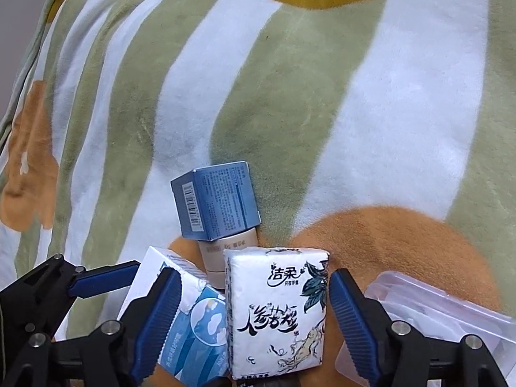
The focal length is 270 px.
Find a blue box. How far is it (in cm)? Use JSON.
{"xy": [214, 198], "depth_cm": 13.7}
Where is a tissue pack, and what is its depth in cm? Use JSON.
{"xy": [276, 288], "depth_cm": 11.3}
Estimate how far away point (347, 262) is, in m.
0.117
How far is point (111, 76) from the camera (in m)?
0.220
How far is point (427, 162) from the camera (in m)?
0.098
